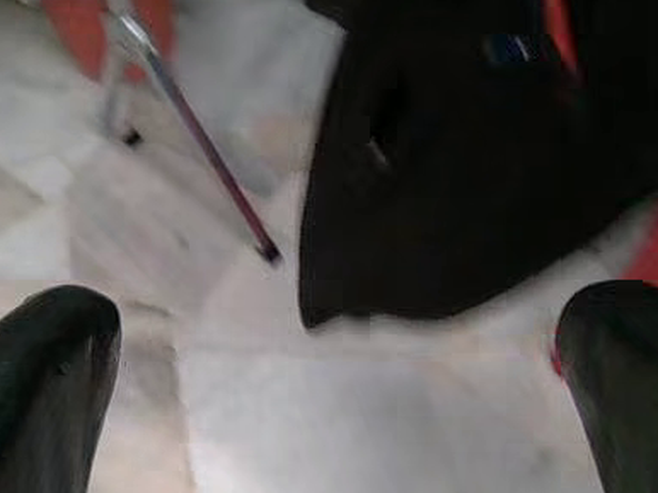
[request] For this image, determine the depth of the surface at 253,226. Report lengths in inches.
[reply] 38.2 in.
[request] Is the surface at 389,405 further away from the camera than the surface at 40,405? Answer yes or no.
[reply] Yes.
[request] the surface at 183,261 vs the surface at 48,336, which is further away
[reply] The surface at 183,261.
